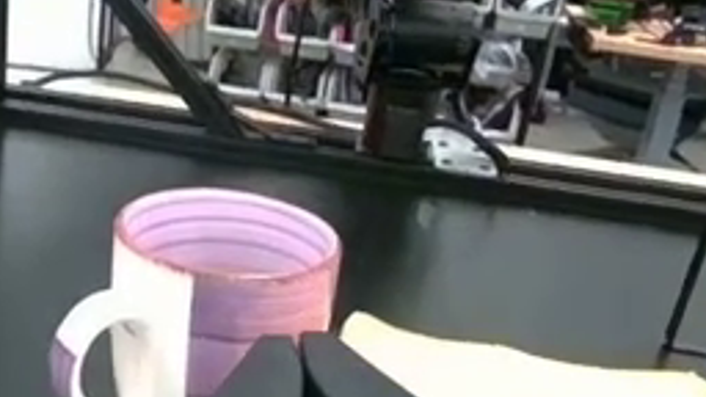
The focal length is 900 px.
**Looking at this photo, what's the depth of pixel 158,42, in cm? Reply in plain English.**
Pixel 158,42 appears at a camera distance of 72.0 cm.

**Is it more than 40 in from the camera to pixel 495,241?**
Nope.

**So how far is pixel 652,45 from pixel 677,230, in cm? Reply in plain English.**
A string stretched from pixel 652,45 to pixel 677,230 would measure 177.1 cm.

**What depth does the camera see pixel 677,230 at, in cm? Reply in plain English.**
Pixel 677,230 has a depth from the camera of 74.8 cm.

